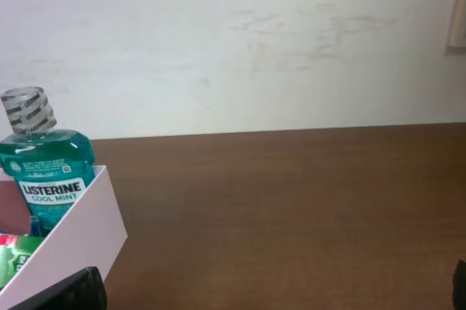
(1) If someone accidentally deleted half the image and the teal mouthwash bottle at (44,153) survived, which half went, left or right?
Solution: Right.
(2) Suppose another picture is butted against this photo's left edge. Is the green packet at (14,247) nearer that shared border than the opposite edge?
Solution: Yes.
